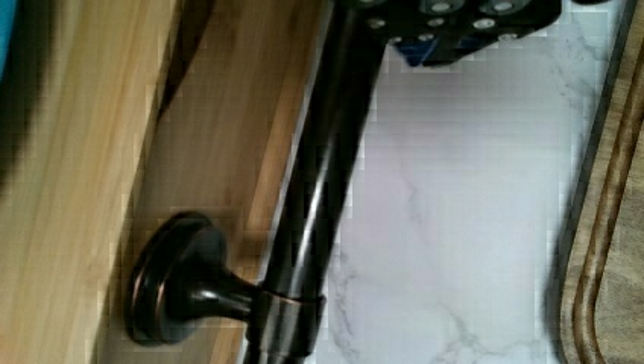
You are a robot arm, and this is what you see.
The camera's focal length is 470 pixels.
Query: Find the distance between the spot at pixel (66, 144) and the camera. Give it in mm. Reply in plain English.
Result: The range from the camera to the spot at pixel (66, 144) is 136 millimetres.
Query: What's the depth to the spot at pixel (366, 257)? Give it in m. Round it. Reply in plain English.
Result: The depth of the spot at pixel (366, 257) is 0.25 metres.
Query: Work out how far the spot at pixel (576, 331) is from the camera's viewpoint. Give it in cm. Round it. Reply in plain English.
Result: The camera is separated from the spot at pixel (576, 331) by 21 centimetres.
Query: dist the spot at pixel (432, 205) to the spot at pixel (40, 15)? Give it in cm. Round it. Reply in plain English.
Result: The real-world distance between the spot at pixel (432, 205) and the spot at pixel (40, 15) is approximately 18 centimetres.
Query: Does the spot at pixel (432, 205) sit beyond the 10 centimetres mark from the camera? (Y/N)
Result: Y.
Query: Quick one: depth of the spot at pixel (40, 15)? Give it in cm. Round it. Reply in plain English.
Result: The estimated depth of the spot at pixel (40, 15) from the camera is 14 centimetres.
